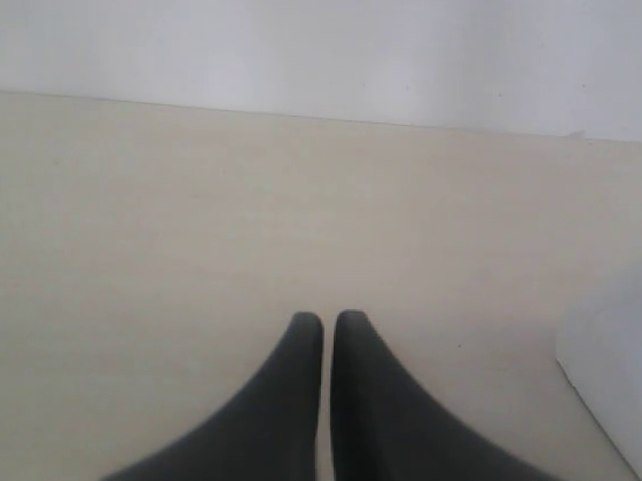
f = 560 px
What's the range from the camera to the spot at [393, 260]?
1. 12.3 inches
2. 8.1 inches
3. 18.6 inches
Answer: 3
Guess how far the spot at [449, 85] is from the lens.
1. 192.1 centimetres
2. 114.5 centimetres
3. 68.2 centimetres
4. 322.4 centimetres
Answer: 3
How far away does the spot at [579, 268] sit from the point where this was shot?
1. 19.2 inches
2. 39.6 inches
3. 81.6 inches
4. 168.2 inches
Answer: 1
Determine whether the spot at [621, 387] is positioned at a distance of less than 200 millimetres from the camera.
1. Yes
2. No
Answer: 2
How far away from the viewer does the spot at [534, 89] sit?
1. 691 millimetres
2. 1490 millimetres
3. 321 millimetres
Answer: 1
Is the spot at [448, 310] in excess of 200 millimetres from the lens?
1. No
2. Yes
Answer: 2
